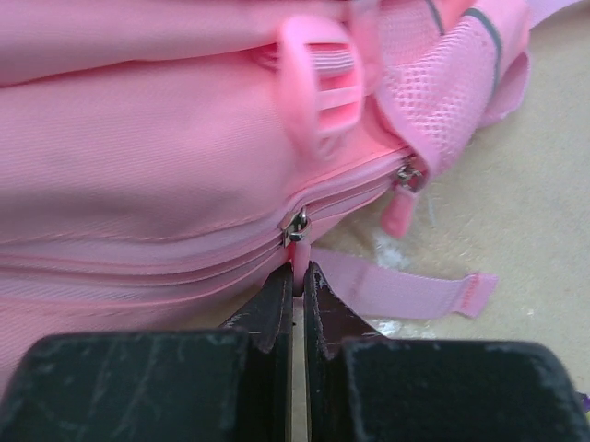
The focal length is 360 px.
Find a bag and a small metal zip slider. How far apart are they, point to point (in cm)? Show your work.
Bag: pixel (187, 140), depth ≈ 10.4 cm
Small metal zip slider: pixel (296, 225), depth ≈ 12.8 cm
Offset across the image ≈ 3.9 cm
Depth offset = 12.8 − 10.4 = 2.4 cm
Straight-line distance = √(offset across the image² + depth offset²) = √(3.9² + 2.4²) = 4.6 cm
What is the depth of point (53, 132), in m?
0.096
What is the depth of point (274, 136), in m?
0.112
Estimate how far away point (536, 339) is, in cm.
18.7
